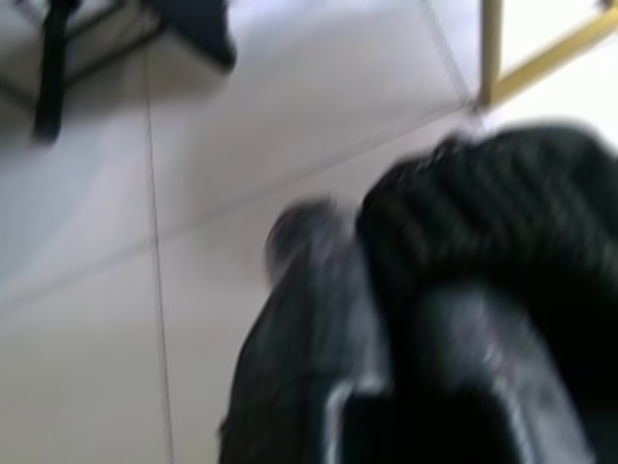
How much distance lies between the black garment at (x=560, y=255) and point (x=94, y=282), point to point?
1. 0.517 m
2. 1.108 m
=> 2.
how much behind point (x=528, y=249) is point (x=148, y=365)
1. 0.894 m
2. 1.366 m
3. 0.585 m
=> 1.
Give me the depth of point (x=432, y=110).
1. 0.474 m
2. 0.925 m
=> 2.
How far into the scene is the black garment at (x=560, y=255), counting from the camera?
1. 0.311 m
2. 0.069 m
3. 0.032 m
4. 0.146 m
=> 2.
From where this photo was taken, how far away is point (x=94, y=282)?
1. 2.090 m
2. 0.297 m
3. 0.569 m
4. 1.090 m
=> 4.
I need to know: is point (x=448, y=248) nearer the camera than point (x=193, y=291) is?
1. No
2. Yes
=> 2.
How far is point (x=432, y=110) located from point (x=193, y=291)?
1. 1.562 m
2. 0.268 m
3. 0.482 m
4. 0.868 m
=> 3.
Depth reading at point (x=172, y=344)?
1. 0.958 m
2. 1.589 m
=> 1.
